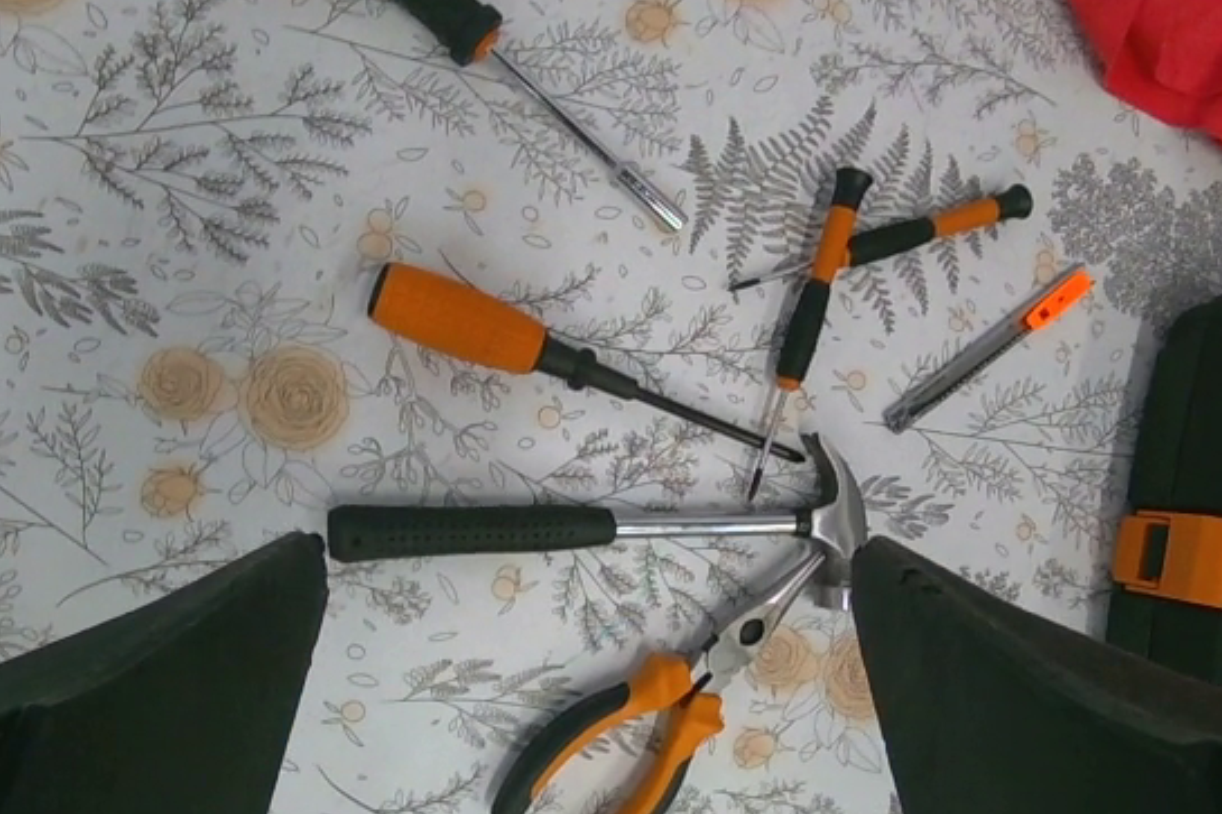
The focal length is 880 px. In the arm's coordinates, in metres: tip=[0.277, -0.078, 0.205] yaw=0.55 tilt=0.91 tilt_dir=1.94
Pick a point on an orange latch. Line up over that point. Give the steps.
Orange latch: pixel (1171, 555)
Where the gripper would land: (481, 499)
Error right in the picture ≈ 0.284 m
Error up in the picture ≈ -0.025 m
Picture right, in the arm's axes = (cos(yaw), sin(yaw)) = (cos(0.55), sin(0.55)) = (0.853, 0.523)
Picture up, in the arm's axes = (-sin(yaw), cos(yaw)) = (-0.523, 0.853)
Move = error right · picture right + error up · picture up = 0.284 · (0.853, 0.523) + (-0.025) · (-0.523, 0.853) = (0.255, 0.127) m
Goal = tip + move = (0.277, -0.078) + (0.255, 0.127) = (0.532, 0.049) m
Length of the move = √(0.255² + 0.127²) = 0.285 m
Lined up before moving (within 0.02 m)? 0.285 ≥ 0.02, so no
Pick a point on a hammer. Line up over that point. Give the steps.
Hammer: pixel (364, 532)
Where the gripper would land: (481, 499)
Error right in the picture ≈ -0.044 m
Error up in the picture ≈ -0.011 m
Picture right, in the arm's axes = (cos(yaw), sin(yaw)) = (cos(0.55), sin(0.55)) = (0.853, 0.523)
Picture up, in the arm's axes = (-sin(yaw), cos(yaw)) = (-0.523, 0.853)
Move = error right · picture right + error up · picture up = -0.044 · (0.853, 0.523) + (-0.011) · (-0.523, 0.853) = (-0.032, -0.032) m
Goal = tip + move = (0.277, -0.078) + (-0.032, -0.032) = (0.245, -0.110) m
Length of the move = √((-0.032)² + (-0.032)²) = 0.045 m
Lined up before moving (within 0.02 m)? 0.045 ≥ 0.02, so no
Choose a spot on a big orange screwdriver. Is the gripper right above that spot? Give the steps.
Big orange screwdriver: pixel (445, 315)
Where the gripper would land: (481, 499)
Error right in the picture ≈ -0.015 m
Error up in the picture ≈ 0.068 m
Picture right, in the arm's axes = (cos(yaw), sin(yaw)) = (cos(0.55), sin(0.55)) = (0.853, 0.523)
Picture up, in the arm's axes = (-sin(yaw), cos(yaw)) = (-0.523, 0.853)
Move = error right · picture right + error up · picture up = -0.015 · (0.853, 0.523) + 0.068 · (-0.523, 0.853) = (-0.048, 0.050) m
Goal = tip + move = (0.277, -0.078) + (-0.048, 0.050) = (0.229, -0.028) m
Length of the move = √((-0.048)² + 0.050²) = 0.069 m
Lined up (within 0.02 m)? 0.069 ≥ 0.02, so no
